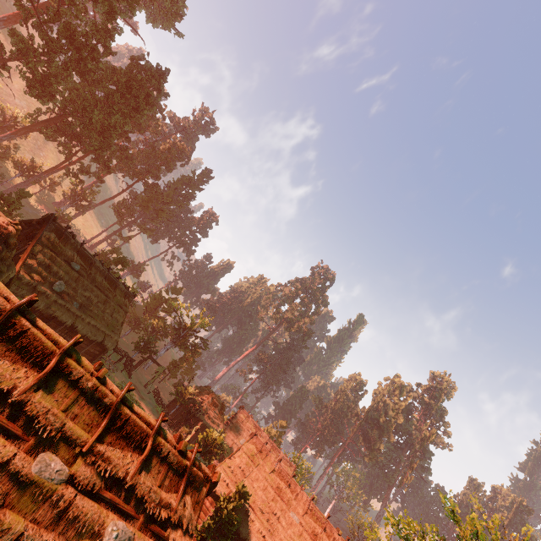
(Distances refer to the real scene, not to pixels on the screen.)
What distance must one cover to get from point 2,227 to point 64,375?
1125cm

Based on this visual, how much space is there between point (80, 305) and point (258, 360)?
59.2m

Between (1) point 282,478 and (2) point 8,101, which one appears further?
(2) point 8,101

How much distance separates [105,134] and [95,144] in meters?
2.25

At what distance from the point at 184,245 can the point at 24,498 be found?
67531 millimetres

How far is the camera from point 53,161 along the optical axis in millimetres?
63062

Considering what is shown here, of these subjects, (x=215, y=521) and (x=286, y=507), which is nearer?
(x=215, y=521)

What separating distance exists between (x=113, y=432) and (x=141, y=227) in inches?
2305

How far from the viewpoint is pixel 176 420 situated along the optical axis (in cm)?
3569

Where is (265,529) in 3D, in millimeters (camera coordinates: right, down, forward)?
(-356, 19845, 20719)

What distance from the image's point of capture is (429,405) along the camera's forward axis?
3135 inches

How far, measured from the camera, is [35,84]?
31.5 meters

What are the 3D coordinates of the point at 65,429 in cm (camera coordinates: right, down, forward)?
(-556, 432, 733)

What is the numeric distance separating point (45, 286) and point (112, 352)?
662 inches

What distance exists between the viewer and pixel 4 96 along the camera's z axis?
54344mm

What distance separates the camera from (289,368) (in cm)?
7919

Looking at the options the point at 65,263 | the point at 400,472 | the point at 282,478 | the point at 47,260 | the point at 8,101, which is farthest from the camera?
the point at 400,472

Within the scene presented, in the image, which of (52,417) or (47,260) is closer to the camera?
(52,417)

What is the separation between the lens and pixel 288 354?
7981 centimetres

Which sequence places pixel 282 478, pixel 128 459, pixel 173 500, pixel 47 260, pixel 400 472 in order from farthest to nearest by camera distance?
pixel 400 472 → pixel 282 478 → pixel 47 260 → pixel 173 500 → pixel 128 459

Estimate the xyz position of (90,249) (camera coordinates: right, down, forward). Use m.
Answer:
(-38.95, -4.47, 58.38)

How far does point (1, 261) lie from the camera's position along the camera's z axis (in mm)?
14703

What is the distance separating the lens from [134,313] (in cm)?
5425
